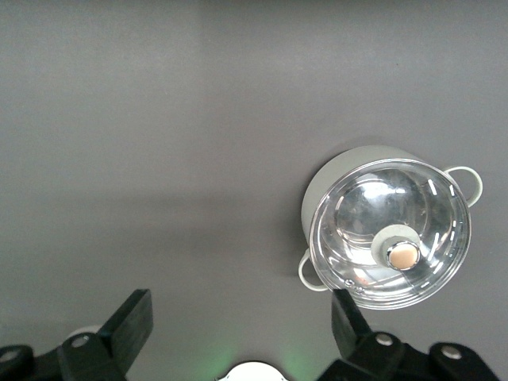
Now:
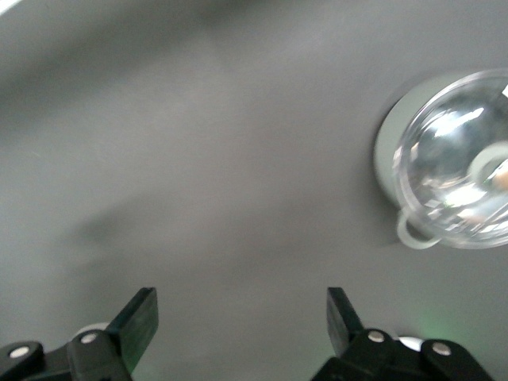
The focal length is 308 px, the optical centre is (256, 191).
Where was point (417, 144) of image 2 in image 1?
[344, 196]
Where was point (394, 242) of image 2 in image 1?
[294, 275]
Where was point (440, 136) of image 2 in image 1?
[365, 198]
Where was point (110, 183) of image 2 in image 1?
[32, 108]
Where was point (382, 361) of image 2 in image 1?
on the gripper
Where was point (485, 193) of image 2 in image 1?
[377, 262]
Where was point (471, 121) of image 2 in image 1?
[393, 195]
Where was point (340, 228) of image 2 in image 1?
[250, 244]
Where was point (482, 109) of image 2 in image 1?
[406, 189]
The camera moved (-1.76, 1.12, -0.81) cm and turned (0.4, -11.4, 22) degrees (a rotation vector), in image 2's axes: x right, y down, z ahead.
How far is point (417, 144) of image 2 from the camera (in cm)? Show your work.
Same point in image 1: (344, 196)
Lens distortion: small
Corrected for the turn = (344, 196) rotated by (-0.4, 11.4, -22) degrees = (409, 150)
Parallax in x = 409 - 417 = -8 px, too small to triangulate
Estimated depth ≈ 46.7 cm
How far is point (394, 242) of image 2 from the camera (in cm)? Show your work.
Same point in image 1: (294, 275)
Lens distortion: small
Corrected for the turn = (294, 275) rotated by (-0.4, 11.4, -22) degrees = (389, 248)
Parallax in y = 248 - 242 = 6 px, too small to triangulate
Estimated depth ≈ 60.6 cm
